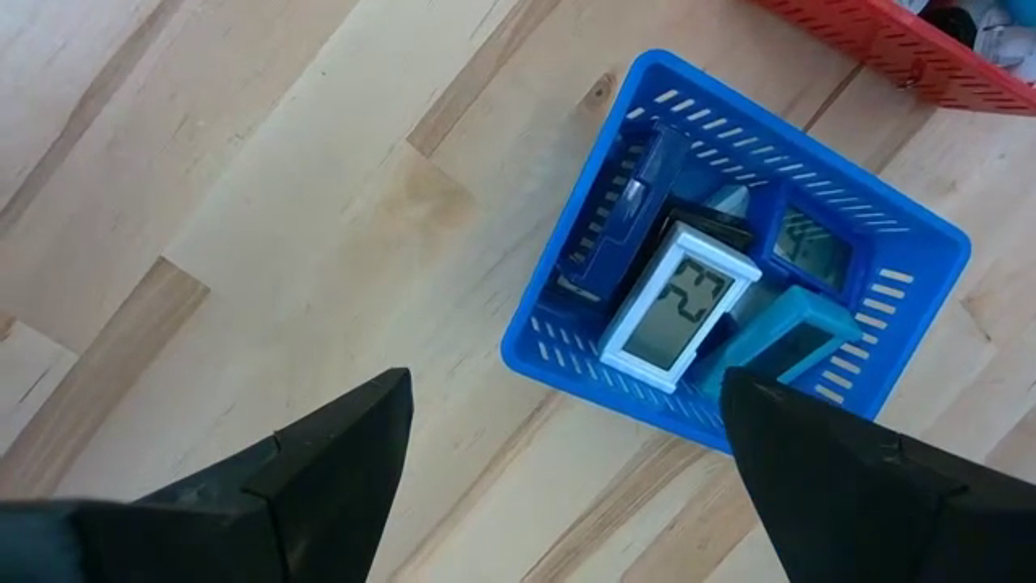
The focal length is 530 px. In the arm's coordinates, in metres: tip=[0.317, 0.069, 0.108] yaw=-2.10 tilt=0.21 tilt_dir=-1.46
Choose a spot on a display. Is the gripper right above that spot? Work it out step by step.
Display: at (683, 305)
Where the gripper would land: (520, 310)
Offset right in the picture ≈ 0.067 m
Offset up in the picture ≈ -0.006 m
Picture right, in the arm's axes = (cos(yaw), sin(yaw)) = (cos(-2.10), sin(-2.10)) = (-0.505, -0.863)
Picture up, in the arm's axes = (-sin(yaw), cos(yaw)) = (0.863, -0.505)
Move = offset right × picture right + offset up × picture up = 0.067 × (-0.505, -0.863) + (-0.006) × (0.863, -0.505) = (-0.039, -0.055) m
New position = tip + move = (0.317, 0.069) + (-0.039, -0.055) = (0.278, 0.014) m
Distance to move = √((-0.039)² + (-0.055)²) = 0.067 m
Lined up (within 0.02 m)? 0.067 ≥ 0.02, so no
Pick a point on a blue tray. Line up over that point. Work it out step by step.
Blue tray: at (557, 350)
Where the gripper would land: (520, 310)
Offset right in the picture ≈ 0.018 m
Offset up in the picture ≈ -0.022 m
Picture right, in the arm's axes = (cos(yaw), sin(yaw)) = (cos(-2.10), sin(-2.10)) = (-0.505, -0.863)
Picture up, in the arm's axes = (-sin(yaw), cos(yaw)) = (0.863, -0.505)
Move = offset right × picture right + offset up × picture up = 0.018 × (-0.505, -0.863) + (-0.022) × (0.863, -0.505) = (-0.028, -0.004) m
New position = tip + move = (0.317, 0.069) + (-0.028, -0.004) = (0.289, 0.065) m
Distance to move = √((-0.028)² + (-0.004)²) = 0.028 m
Lined up before the move (within 0.02 m)? 0.028 ≥ 0.02, so no
